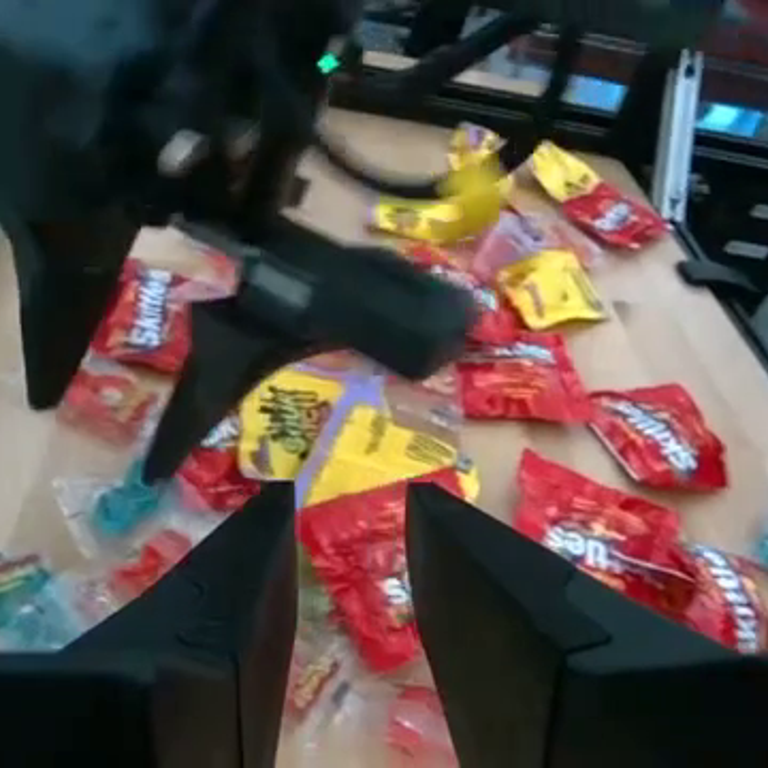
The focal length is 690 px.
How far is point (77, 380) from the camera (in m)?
0.33
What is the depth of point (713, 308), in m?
0.49
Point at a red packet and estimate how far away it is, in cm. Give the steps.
Location: (658, 436)
Edge pixels: (598, 437), (715, 437)
Size in the image = 715 - 598 = 117 px
True size ≈ 6.3 cm
Depth = focal length × true size / size in the image = 690 × 6.3 / 117 = 37.2 cm
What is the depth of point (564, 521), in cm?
30.9
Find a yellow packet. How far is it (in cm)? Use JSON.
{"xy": [547, 286], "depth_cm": 44.4}
